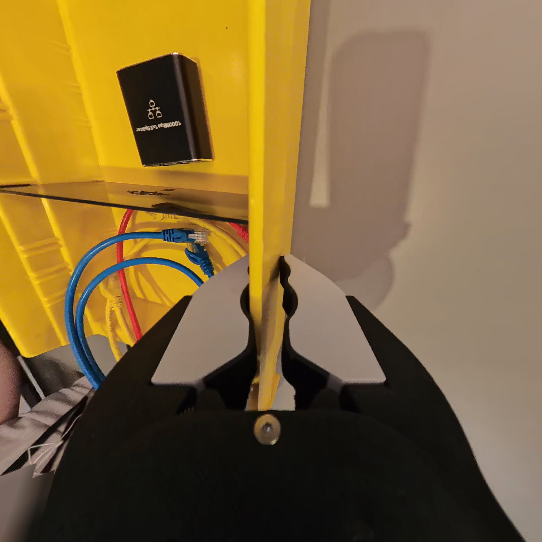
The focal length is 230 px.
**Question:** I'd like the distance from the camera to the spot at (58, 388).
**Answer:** About 0.568 m

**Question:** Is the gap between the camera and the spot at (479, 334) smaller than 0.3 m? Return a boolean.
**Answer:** True

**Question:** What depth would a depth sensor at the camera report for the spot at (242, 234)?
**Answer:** About 0.168 m

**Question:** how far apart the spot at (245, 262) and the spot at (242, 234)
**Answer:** About 0.056 m

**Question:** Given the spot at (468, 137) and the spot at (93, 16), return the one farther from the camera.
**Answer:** The spot at (93, 16)

